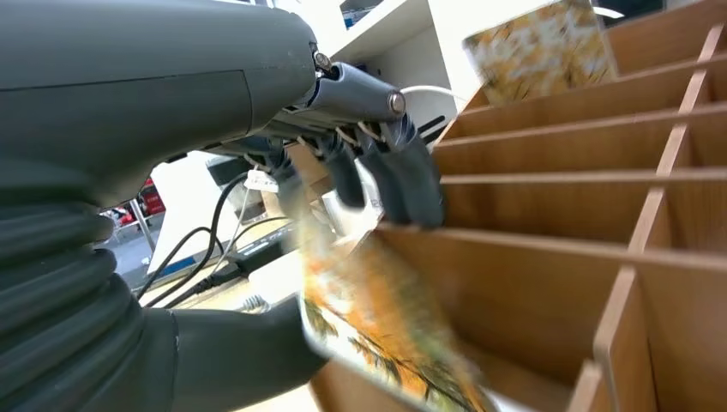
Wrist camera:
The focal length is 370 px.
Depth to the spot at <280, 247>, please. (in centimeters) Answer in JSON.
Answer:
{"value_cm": 44}
